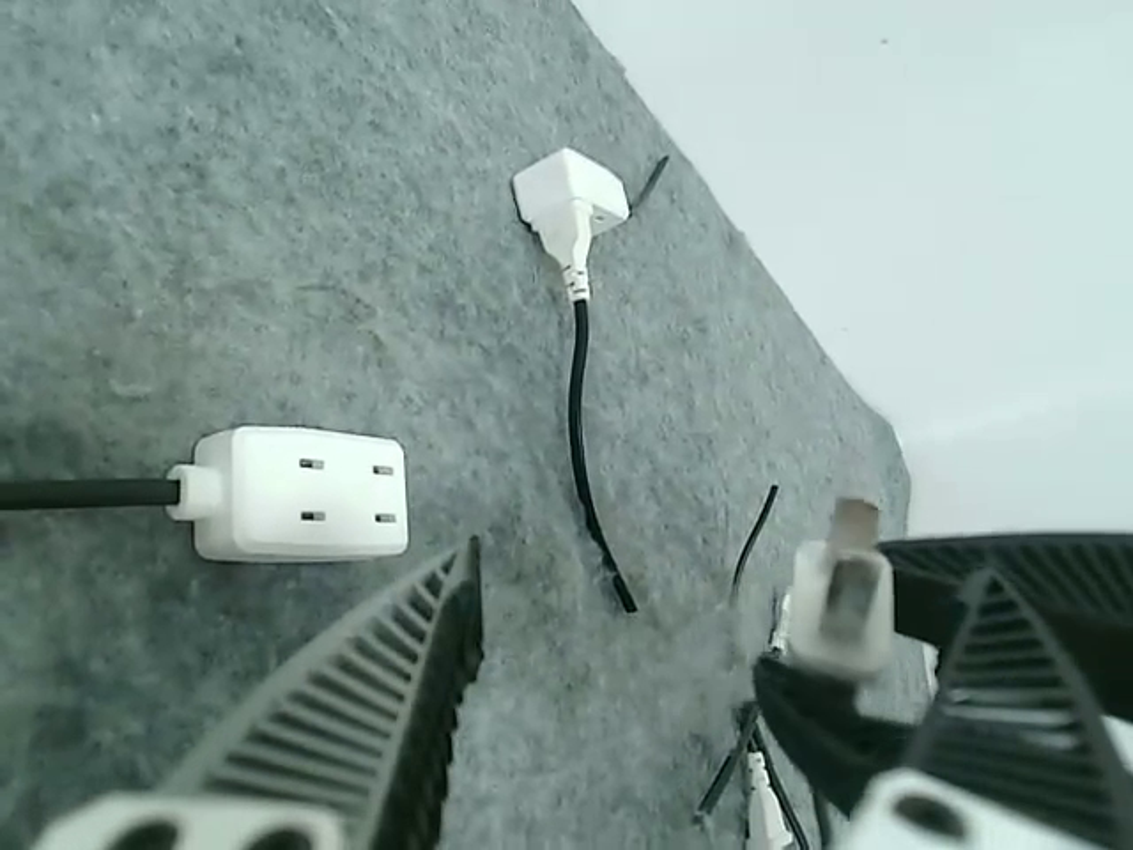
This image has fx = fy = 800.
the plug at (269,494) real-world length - 5 centimeters.
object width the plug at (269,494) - 3 centimeters.
